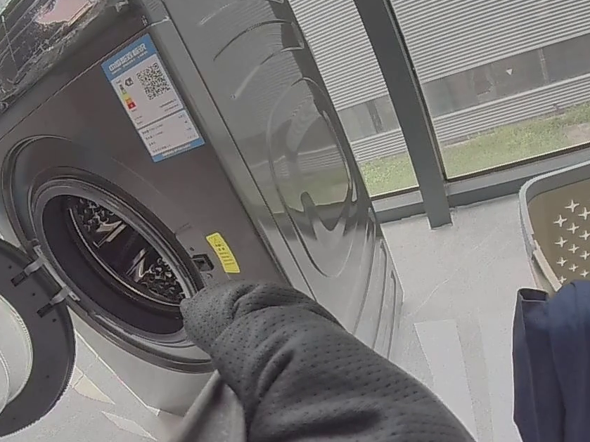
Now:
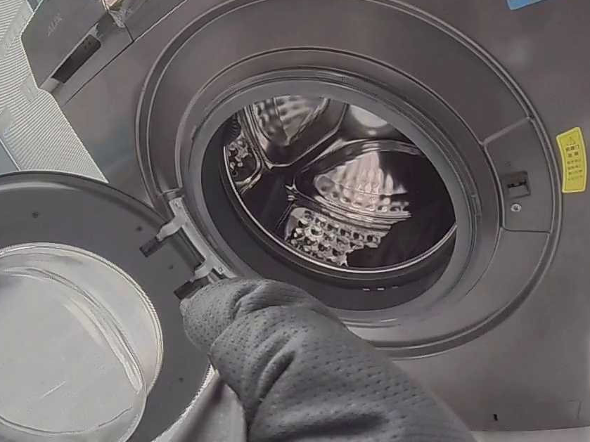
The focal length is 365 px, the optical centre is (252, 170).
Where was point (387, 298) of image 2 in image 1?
[175, 326]
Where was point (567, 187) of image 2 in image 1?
[226, 269]
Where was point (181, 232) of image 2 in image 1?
[42, 268]
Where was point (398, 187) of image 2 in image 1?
hidden
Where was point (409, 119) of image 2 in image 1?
[134, 217]
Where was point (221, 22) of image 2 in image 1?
[30, 146]
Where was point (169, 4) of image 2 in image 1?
[3, 131]
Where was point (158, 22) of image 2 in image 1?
[0, 140]
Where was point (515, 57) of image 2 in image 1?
[168, 189]
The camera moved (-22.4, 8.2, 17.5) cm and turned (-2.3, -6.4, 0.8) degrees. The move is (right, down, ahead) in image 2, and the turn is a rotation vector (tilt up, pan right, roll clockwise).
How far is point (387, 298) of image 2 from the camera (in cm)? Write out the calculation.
Same point in image 1: (175, 326)
Lens distortion: too large to triangulate
Depth ≈ 41.6 cm
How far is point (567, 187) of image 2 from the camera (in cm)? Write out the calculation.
Same point in image 1: (226, 269)
Lens distortion: too large to triangulate
Depth ≈ 23.0 cm
